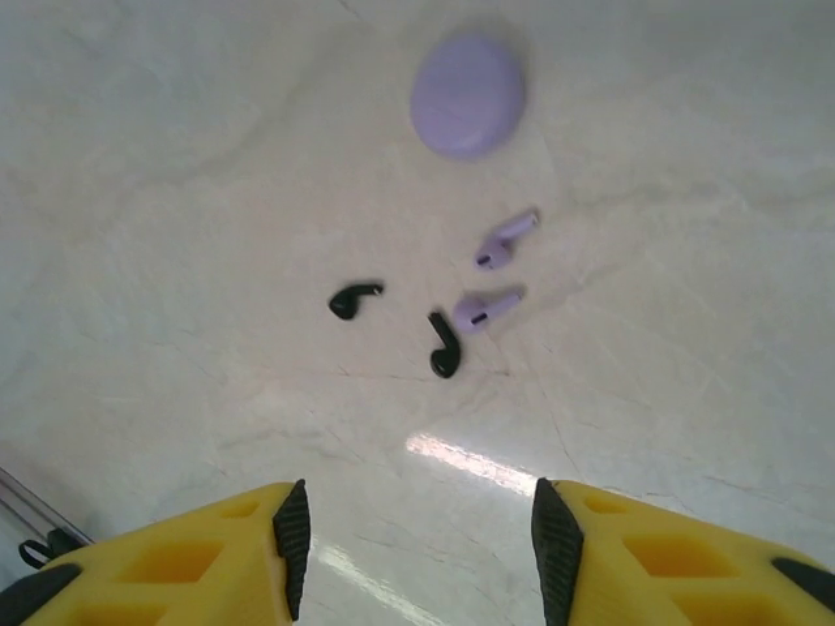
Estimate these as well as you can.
Is the fingertip distance to the black earbud near x=445, y=359 shorter than 380 millimeters? (Y/N) Answer: Y
Is the target, the lavender earbud near x=493, y=253, left or right of where the fingers are? Answer: Right
Tell me the distance between the camera and the lavender earbud near x=493, y=253. Answer: 218 millimeters
